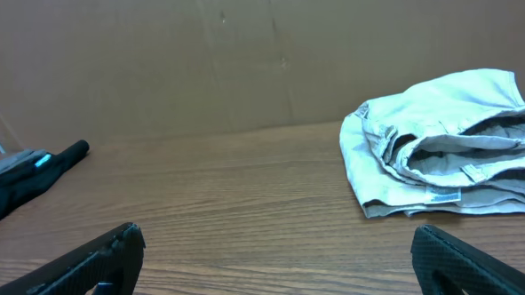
### From the fingertips, how far forward (along the gripper axis) is the cloth at (x=513, y=189) (centimeters)? Format: JSON
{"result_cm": 19.5}

### how far left or right do the fingers have to go to be in line with the cloth at (x=513, y=189)
[centimeters] Format: JSON Count right as positive.
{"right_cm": 26.4}

